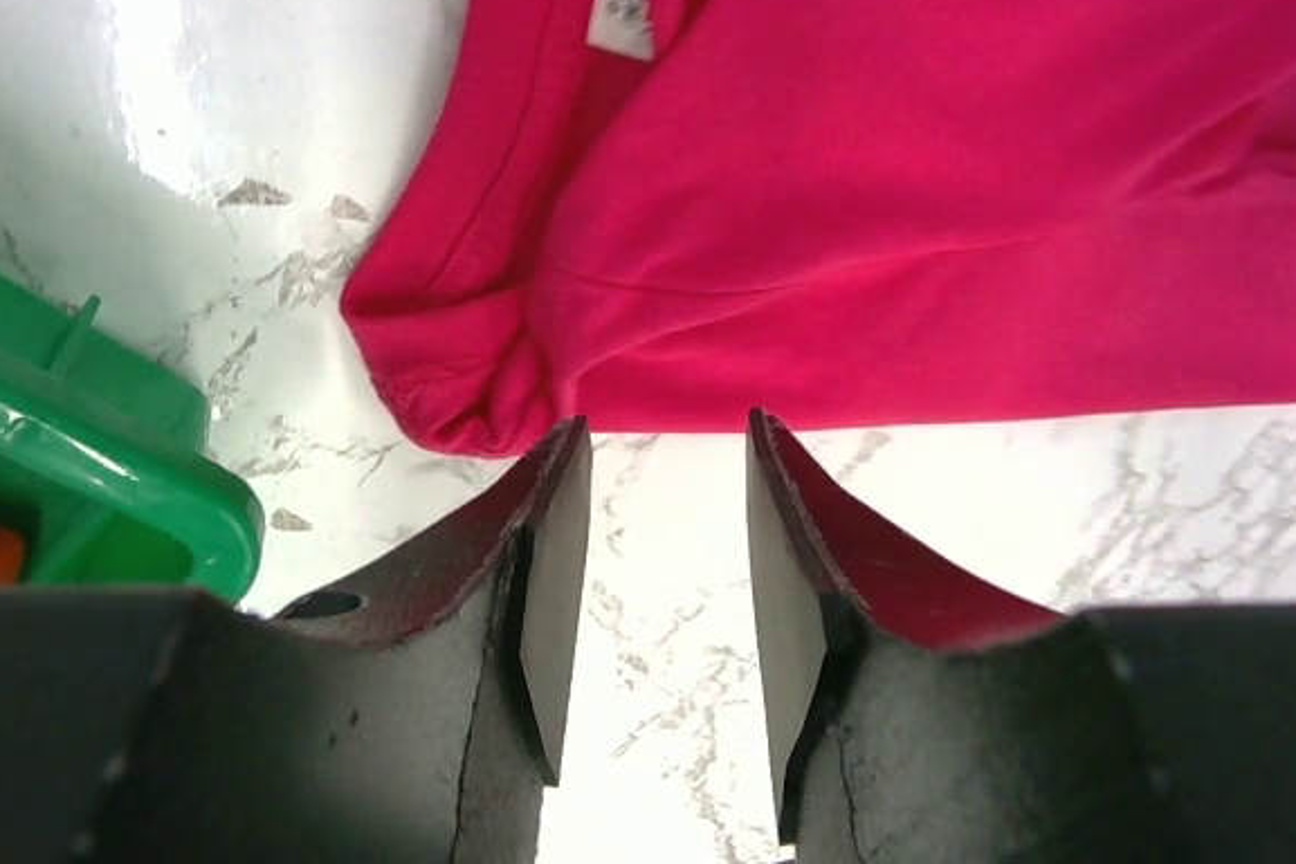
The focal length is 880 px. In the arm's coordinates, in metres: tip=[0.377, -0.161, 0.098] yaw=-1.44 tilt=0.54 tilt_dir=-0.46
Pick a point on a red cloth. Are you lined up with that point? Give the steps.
Red cloth: at (998, 133)
Going straight down, the gripper lands at: (576, 295)
Error right in the picture ≈ 0.119 m
Error up in the picture ≈ 0.029 m
Picture right, in the arm's axes = (cos(yaw), sin(yaw)) = (cos(-1.44), sin(-1.44)) = (0.130, -0.991)
Picture up, in the arm's axes = (-sin(yaw), cos(yaw)) = (0.991, 0.130)
Move = error right × picture right + error up × picture up = 0.119 × (0.130, -0.991) + 0.029 × (0.991, 0.130) = (0.044, -0.114) m
New position = tip + move = (0.377, -0.161) + (0.044, -0.114) = (0.421, -0.275) m
Distance to move = √(0.044² + (-0.114)²) = 0.122 m
Lined up (within 0.02 m)? 0.122 ≥ 0.02, so no
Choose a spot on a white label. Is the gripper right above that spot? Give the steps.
White label: at (618, 32)
Going straight down, the gripper lands at: (576, 295)
Error right in the picture ≈ 0.016 m
Error up in the picture ≈ 0.057 m
Picture right, in the arm's axes = (cos(yaw), sin(yaw)) = (cos(-1.44), sin(-1.44)) = (0.130, -0.991)
Picture up, in the arm's axes = (-sin(yaw), cos(yaw)) = (0.991, 0.130)
Move = error right × picture right + error up × picture up = 0.016 × (0.130, -0.991) + 0.057 × (0.991, 0.130) = (0.059, -0.008) m
New position = tip + move = (0.377, -0.161) + (0.059, -0.008) = (0.436, -0.169) m
Distance to move = √(0.059² + (-0.008)²) = 0.060 m
Lined up (within 0.02 m)? 0.060 ≥ 0.02, so no
